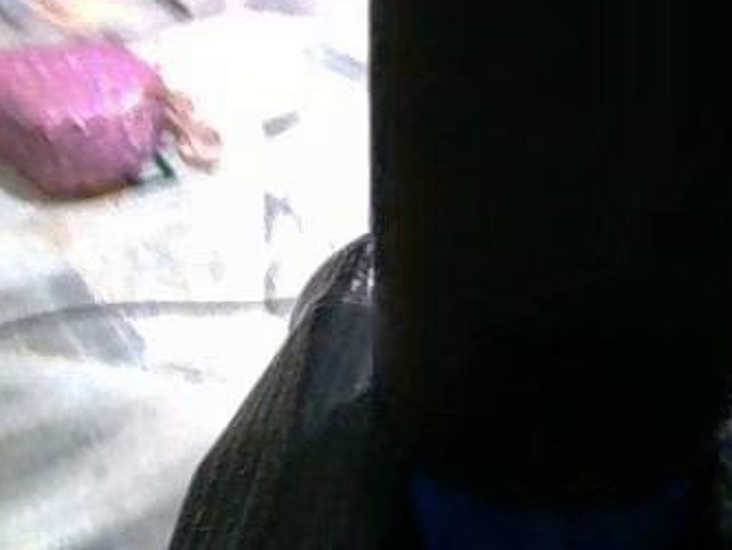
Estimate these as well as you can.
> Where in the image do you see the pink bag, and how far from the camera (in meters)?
62,113, 1.235 m
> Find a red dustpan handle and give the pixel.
I don't see a red dustpan handle.
